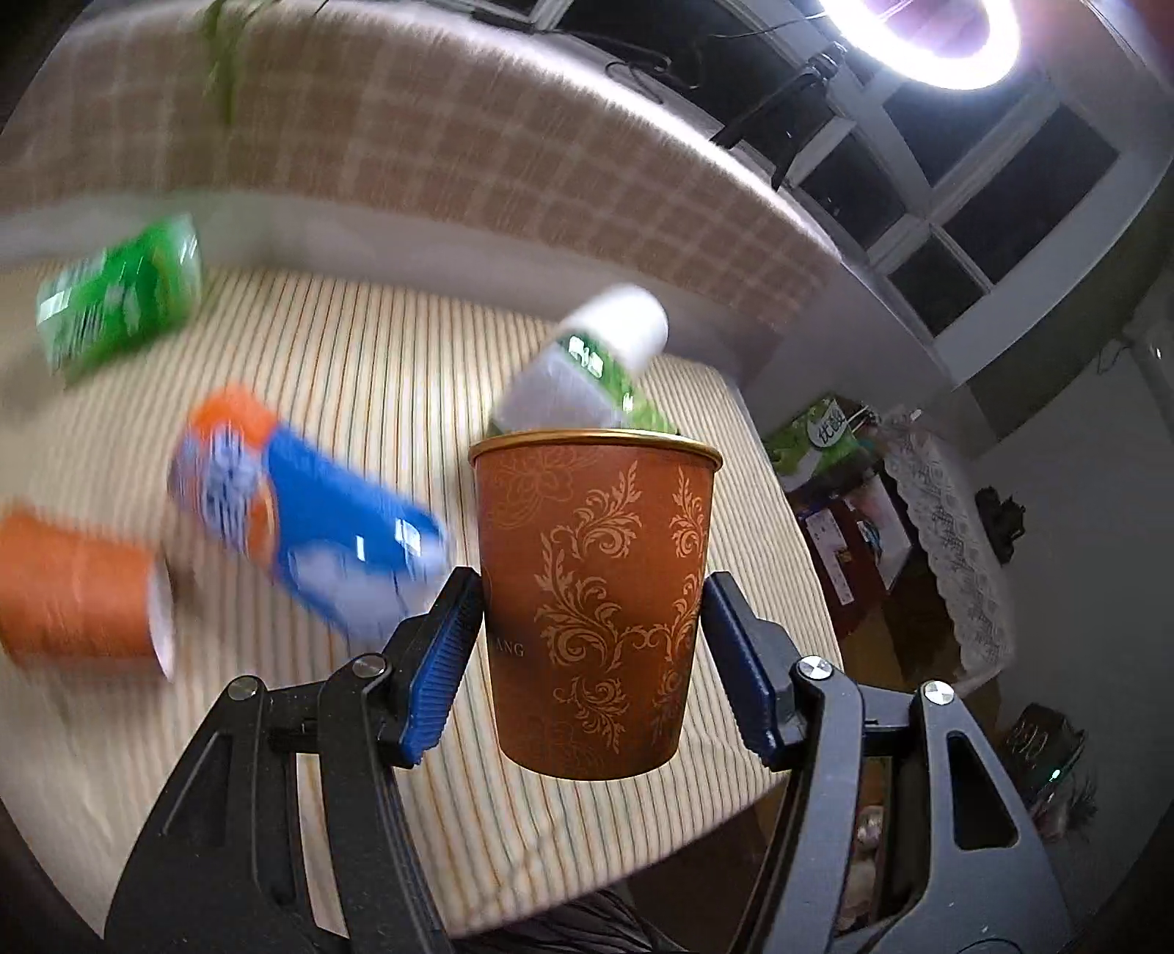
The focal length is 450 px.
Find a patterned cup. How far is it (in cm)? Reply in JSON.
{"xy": [593, 525], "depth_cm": 9.3}
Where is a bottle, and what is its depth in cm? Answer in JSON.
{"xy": [577, 382], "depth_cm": 23.6}
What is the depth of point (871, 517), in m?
0.836
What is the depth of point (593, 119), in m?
0.240
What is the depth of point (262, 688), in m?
0.064
